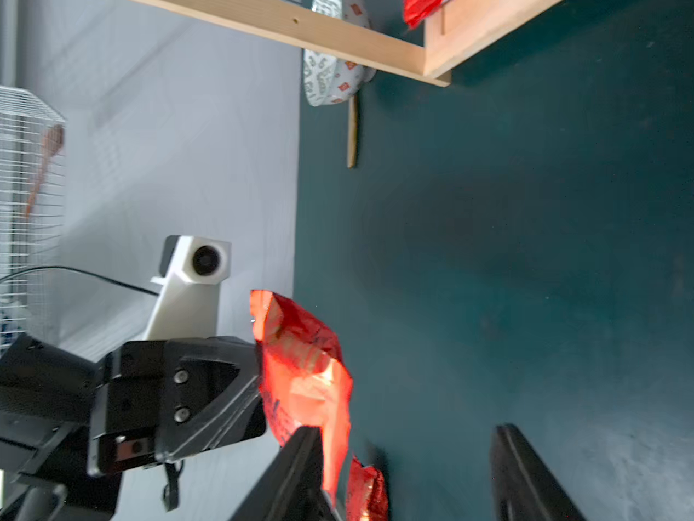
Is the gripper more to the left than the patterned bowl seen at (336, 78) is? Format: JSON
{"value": false}
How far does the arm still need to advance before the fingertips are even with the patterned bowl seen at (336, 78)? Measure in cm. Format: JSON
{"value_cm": 30.9}
